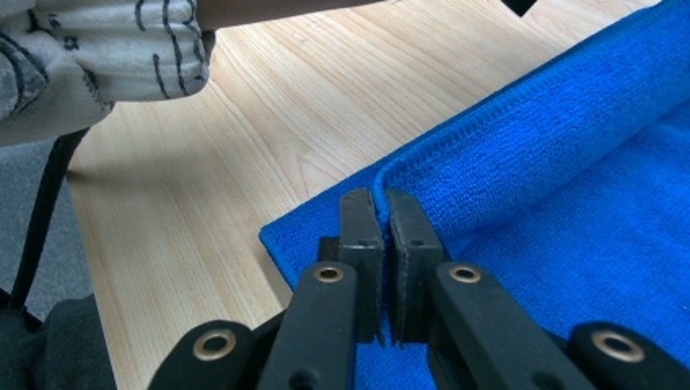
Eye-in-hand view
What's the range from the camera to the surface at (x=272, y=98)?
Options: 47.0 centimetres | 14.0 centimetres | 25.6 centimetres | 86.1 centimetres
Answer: 25.6 centimetres
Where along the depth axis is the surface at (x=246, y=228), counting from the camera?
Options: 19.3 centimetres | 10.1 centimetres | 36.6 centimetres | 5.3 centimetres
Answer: 19.3 centimetres
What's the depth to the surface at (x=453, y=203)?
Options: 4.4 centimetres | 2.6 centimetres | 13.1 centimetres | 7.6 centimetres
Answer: 13.1 centimetres
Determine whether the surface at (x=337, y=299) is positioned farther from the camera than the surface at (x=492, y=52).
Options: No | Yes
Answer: No
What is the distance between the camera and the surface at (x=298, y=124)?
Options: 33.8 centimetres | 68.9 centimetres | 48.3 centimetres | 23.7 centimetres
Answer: 23.7 centimetres
